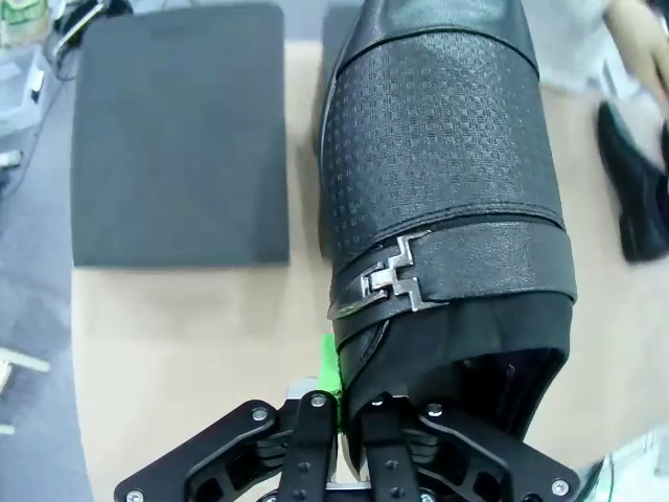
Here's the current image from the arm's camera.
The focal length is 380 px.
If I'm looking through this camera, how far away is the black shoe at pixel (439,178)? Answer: 0.097 m
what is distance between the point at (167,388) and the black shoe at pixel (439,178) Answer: 0.366 m
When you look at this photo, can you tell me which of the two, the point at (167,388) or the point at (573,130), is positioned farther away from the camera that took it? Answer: The point at (573,130)
